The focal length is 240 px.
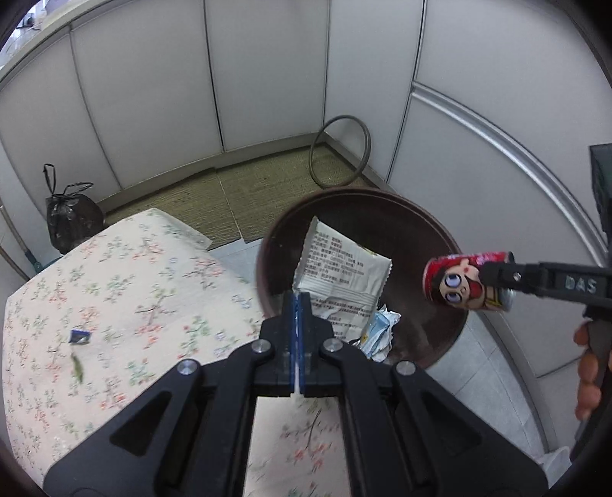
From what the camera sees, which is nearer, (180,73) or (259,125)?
(180,73)

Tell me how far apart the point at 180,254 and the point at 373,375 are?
0.940 ft

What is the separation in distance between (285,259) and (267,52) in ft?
2.181

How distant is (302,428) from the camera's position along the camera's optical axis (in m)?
0.164

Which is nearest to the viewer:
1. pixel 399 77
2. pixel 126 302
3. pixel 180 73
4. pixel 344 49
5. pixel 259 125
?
pixel 126 302

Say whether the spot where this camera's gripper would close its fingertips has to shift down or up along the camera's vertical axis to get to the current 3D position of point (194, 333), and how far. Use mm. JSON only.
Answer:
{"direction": "down", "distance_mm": 65}

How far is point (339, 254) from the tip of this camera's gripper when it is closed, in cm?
3.8

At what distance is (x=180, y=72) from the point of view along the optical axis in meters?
0.491

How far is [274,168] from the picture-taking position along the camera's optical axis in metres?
0.848

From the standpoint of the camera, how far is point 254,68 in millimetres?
586

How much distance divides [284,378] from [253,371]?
0.034 feet

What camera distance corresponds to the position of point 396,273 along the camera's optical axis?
0.386 meters

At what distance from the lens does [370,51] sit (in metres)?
0.474

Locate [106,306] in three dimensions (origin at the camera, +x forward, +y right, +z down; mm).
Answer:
(230, -253, 87)

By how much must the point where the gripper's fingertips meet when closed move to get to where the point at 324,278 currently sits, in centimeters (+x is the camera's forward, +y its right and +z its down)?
(0.4, 1.7, -1.3)

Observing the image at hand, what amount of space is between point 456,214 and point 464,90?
289 millimetres

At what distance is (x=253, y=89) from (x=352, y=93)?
319mm

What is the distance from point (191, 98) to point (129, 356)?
0.693 metres

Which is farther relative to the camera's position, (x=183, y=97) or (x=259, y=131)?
(x=259, y=131)

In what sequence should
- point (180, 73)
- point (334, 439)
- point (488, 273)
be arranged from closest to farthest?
1. point (488, 273)
2. point (334, 439)
3. point (180, 73)

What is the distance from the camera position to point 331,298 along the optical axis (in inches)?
5.40

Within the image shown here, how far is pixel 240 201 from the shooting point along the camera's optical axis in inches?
28.74

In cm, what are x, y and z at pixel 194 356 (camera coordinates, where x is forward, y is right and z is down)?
(20.6, -10.5, 12.0)

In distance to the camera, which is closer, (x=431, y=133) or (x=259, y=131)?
(x=431, y=133)

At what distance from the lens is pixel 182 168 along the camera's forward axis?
0.737 m

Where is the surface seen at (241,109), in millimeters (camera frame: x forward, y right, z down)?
(680, -180, -436)

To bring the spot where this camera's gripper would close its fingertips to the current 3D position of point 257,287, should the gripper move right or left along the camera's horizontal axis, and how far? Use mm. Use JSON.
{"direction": "left", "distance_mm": 37}
